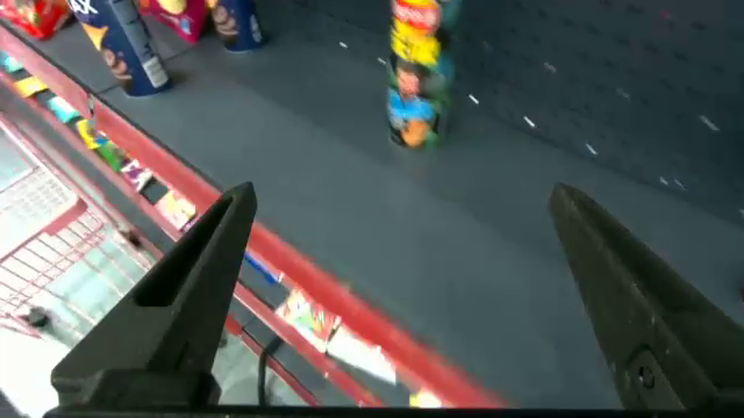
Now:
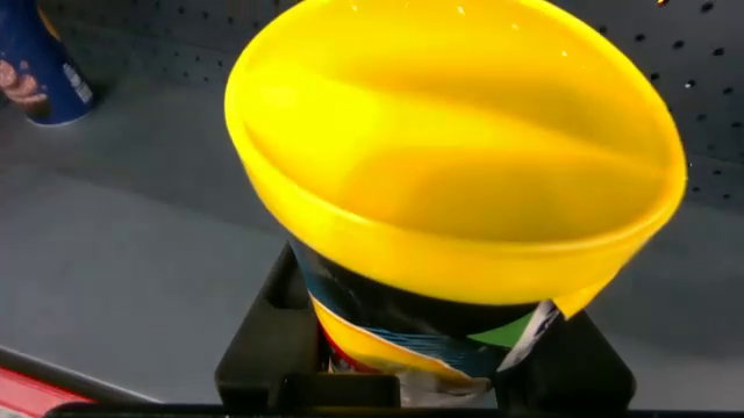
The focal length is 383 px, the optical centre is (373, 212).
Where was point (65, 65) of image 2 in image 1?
[252, 16]
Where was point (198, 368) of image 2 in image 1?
[267, 190]
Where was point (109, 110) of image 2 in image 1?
[269, 50]
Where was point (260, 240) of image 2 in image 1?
[327, 139]
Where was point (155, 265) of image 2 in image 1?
[263, 136]
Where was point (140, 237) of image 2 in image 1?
[261, 120]
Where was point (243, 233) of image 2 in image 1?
[319, 133]
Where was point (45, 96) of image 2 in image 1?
[237, 33]
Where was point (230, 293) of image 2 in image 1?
[299, 161]
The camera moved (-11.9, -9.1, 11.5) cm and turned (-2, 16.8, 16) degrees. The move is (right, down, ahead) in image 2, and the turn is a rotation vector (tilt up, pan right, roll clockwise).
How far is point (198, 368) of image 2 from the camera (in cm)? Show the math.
Match in image 1: (267, 190)
Lens distortion: small
Without the rotation = (267, 190) rotated by (2, -16.8, -16) degrees = (128, 224)
Parallax in y = 224 - 368 = -144 px
Pixels from centre = 224 - 212 = 12 px
Depth = (focal length * move down - pixels from centre * move ahead) / parallax = (383 * (-9.1) - 12 * 11.5) / (-144) = (-3485.3 - 138) / (-144) = -3623.3 / (-144) = 25.2 cm
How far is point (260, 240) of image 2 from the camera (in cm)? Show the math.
Match in image 1: (327, 139)
Lens distortion: small
Without the rotation = (327, 139) rotated by (2, -16.8, -16) degrees = (183, 152)
Parallax in y = 152 - 240 = -88 px
Pixels from centre = 152 - 212 = -60 px
Depth = (focal length * move down - pixels from centre * move ahead) / parallax = (383 * (-9.1) - (-60) * 11.5) / (-88) = (-3485.3 - (-690)) / (-88) = -2795.3 / (-88) = 31.8 cm
